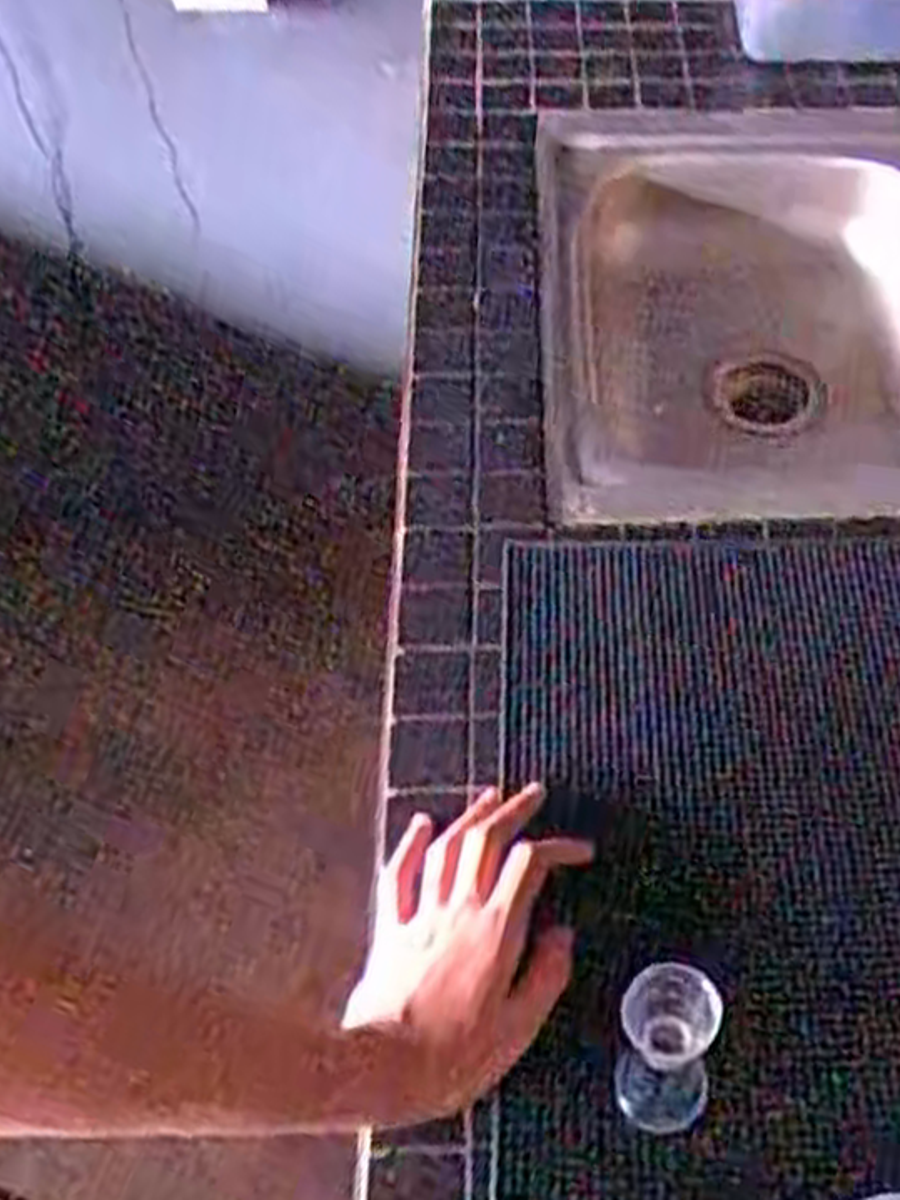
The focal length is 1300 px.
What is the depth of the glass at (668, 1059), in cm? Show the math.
Opposite edges: (681, 963), (649, 1134)
Actual span ≈ 8.4 cm
Apparent span = √((681 - 649)² + (1134 - 963)²) = 174 px
Depth = focal length · actual span / apparent span = 1300 · 8.4 / 174 = 62.8 cm
